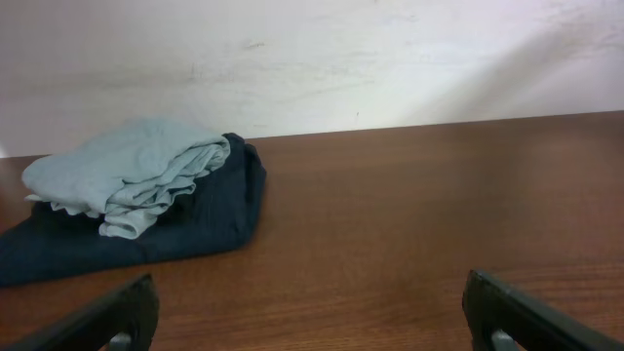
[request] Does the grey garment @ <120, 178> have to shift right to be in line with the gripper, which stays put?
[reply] Yep.
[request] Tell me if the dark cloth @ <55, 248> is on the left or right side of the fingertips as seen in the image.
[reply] Left.
